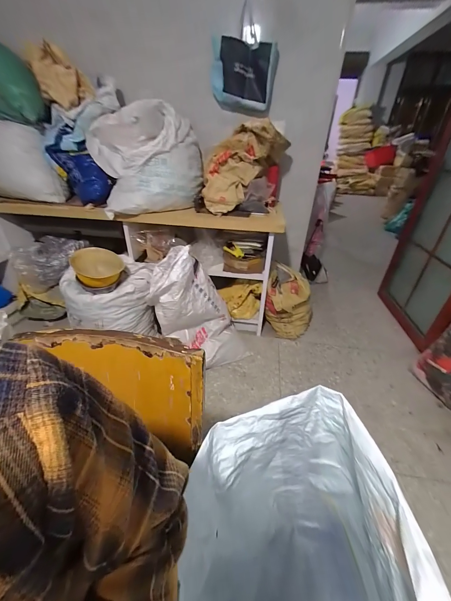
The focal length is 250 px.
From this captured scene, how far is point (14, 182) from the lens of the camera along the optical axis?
1371 millimetres

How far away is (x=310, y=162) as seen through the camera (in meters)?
1.573

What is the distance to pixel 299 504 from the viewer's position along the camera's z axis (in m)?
0.758

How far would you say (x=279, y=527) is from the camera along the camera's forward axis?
2.443ft

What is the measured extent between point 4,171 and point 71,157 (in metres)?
0.407

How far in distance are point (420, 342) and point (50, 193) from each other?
2419mm

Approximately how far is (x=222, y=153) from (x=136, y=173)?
0.444 m

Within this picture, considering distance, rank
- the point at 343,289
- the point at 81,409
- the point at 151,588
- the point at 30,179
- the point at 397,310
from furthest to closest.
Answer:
the point at 343,289 > the point at 397,310 > the point at 30,179 > the point at 151,588 > the point at 81,409

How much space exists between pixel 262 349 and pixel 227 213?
2.791ft

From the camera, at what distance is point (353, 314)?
217.8 cm

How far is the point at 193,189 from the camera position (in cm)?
138.2

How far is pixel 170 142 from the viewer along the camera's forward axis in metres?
1.226

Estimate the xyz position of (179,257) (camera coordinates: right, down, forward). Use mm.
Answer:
(-201, -189, 1082)

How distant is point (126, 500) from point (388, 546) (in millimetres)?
418

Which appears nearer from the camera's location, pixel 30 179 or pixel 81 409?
pixel 81 409

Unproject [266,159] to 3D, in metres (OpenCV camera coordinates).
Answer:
(0.215, -0.734, 1.283)

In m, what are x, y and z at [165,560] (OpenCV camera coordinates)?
(-0.059, 0.254, 0.242)

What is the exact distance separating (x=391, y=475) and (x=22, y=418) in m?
0.455

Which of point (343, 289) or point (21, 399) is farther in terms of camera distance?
point (343, 289)

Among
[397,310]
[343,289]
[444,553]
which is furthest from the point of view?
[343,289]

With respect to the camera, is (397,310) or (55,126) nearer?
(55,126)

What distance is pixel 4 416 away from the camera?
13.4 cm

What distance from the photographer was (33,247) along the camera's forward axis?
1520 millimetres
